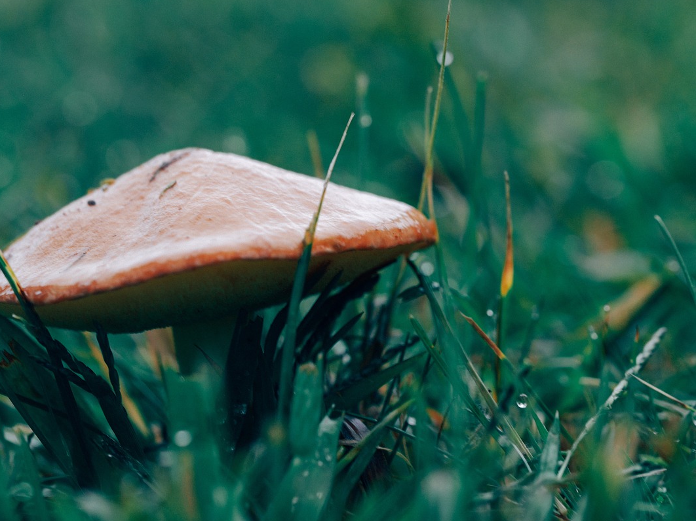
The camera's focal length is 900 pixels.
I'd like the distance from the camera to the green grass blade @ (297, 295). I need it in cm.
=> 11.0
Looking at this photo, what's the depth of the mushroom stem in cm?
=> 13.2
